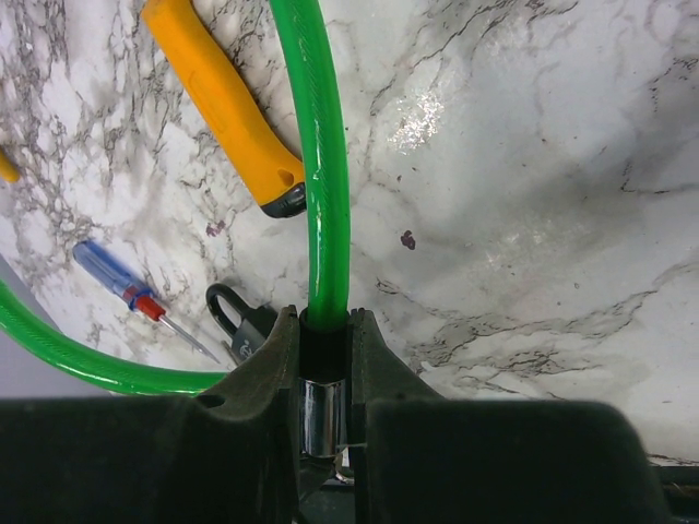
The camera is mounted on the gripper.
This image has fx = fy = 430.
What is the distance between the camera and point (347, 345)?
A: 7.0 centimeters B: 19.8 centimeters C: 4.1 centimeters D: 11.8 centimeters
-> D: 11.8 centimeters
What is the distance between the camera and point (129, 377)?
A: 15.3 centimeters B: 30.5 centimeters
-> A: 15.3 centimeters
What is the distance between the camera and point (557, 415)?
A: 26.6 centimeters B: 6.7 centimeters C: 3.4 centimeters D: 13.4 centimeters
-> C: 3.4 centimeters
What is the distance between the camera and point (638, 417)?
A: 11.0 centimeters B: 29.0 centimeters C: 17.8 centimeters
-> C: 17.8 centimeters
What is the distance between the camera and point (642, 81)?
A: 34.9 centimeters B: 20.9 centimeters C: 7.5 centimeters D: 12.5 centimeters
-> D: 12.5 centimeters
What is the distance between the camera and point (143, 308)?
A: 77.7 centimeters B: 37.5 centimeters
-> B: 37.5 centimeters
